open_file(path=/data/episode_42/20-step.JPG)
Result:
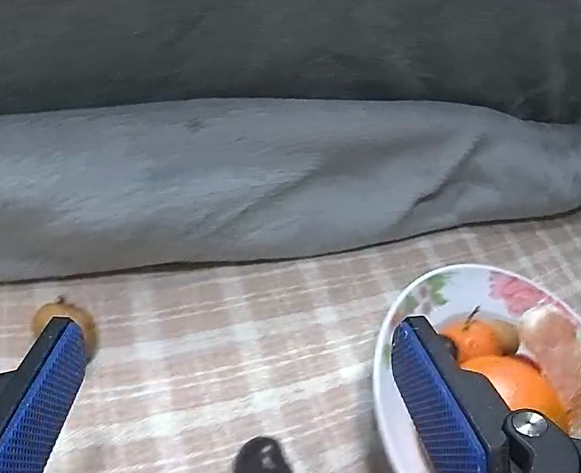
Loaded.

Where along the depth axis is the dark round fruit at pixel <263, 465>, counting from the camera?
186 mm.

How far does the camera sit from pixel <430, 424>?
95 mm.

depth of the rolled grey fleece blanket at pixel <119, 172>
220 mm.

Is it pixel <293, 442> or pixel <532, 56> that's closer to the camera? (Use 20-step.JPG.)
Pixel <293, 442>.

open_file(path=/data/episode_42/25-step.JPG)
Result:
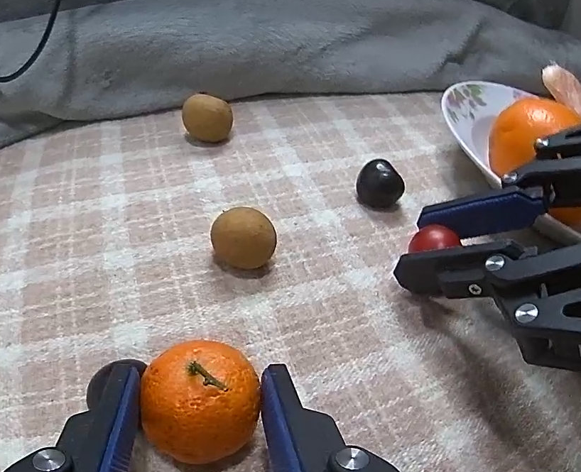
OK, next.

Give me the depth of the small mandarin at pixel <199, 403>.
105 mm.

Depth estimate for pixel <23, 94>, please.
217 mm.

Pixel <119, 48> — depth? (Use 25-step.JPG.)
233 mm.

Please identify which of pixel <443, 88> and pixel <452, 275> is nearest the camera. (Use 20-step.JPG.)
Pixel <452, 275>.

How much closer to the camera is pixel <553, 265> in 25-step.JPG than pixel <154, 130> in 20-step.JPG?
114 mm.

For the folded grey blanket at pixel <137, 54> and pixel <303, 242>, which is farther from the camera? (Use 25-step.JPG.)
The folded grey blanket at pixel <137, 54>.

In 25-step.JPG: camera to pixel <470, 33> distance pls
347 mm.

